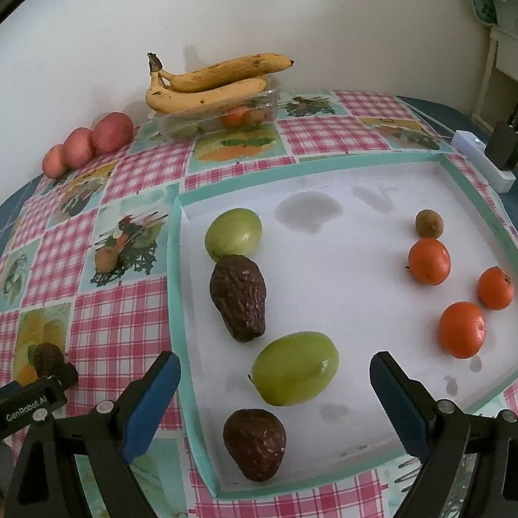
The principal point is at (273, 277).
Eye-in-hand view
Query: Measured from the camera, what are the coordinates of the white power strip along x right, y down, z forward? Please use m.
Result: 0.289, -0.217, 0.256
